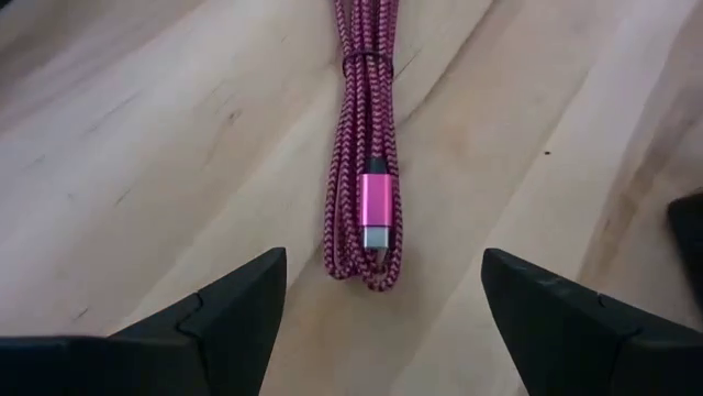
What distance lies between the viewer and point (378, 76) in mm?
131

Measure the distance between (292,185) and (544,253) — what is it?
0.107 metres

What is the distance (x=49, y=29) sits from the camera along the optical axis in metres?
0.119

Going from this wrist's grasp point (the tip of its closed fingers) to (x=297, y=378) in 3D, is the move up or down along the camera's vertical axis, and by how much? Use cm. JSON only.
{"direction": "down", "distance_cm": 4.2}

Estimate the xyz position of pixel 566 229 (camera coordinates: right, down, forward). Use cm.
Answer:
(9.1, 1.2, 15.1)

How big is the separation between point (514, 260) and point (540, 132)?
85 mm

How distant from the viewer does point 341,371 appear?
12.5 cm

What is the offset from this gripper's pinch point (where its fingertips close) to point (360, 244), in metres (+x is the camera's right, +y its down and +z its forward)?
(-0.008, -0.005, 0.008)

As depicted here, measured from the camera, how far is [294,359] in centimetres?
12.2

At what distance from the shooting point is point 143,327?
0.197 feet

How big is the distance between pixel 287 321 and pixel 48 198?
8.7cm

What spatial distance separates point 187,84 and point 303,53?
4.4cm

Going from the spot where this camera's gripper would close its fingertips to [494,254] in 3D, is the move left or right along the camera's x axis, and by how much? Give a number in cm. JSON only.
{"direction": "right", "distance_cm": 2.9}

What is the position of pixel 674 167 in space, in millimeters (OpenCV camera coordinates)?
(153, -16, 168)

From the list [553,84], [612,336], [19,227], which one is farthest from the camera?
[553,84]

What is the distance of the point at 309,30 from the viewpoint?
0.455 feet

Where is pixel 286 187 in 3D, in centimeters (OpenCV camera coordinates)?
(-2.5, -0.5, 12.9)

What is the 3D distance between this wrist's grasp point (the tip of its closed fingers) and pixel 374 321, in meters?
0.032

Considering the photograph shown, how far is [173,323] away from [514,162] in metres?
0.139

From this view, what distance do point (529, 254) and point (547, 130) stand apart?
0.182 feet

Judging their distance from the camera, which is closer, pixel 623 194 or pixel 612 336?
pixel 612 336

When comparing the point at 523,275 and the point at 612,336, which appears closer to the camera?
the point at 612,336

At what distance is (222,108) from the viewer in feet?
0.420

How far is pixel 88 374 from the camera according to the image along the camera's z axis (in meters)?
0.036

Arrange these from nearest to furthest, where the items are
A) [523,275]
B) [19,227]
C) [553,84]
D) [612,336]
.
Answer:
[612,336] → [523,275] → [19,227] → [553,84]

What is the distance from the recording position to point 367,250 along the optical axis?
0.117 meters
